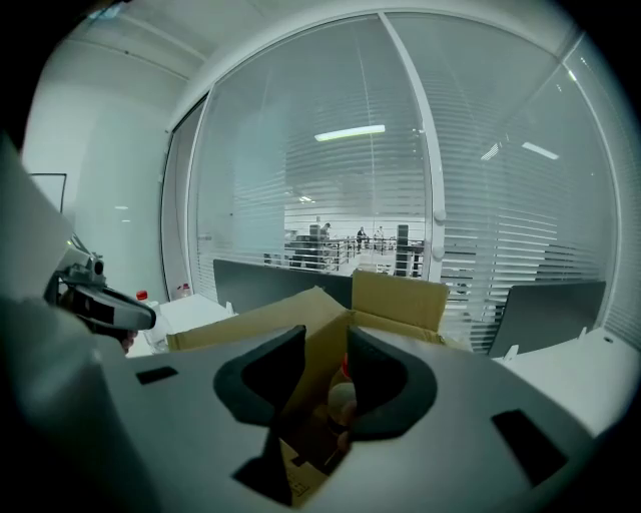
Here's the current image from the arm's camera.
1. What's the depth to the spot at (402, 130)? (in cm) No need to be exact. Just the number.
35
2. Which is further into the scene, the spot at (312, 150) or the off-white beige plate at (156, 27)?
not visible
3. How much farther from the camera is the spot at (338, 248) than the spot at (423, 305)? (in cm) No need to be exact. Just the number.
27
